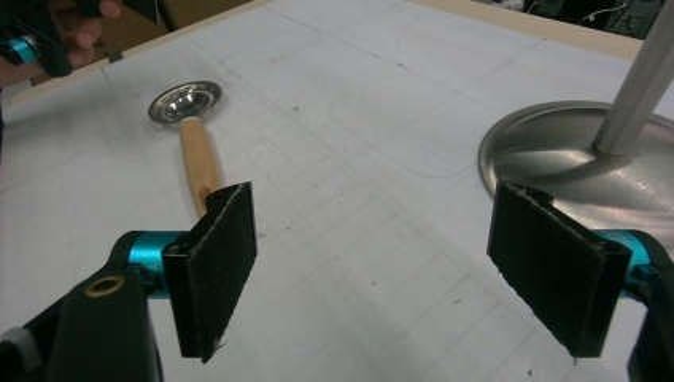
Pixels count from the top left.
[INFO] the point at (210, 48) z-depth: 0.455 meters
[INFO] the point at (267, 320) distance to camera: 0.187 meters
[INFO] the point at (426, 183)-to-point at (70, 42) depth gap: 0.065 meters
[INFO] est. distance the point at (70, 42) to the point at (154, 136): 0.102 meters
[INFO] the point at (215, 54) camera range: 0.439 meters
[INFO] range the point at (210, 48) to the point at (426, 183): 0.366 meters
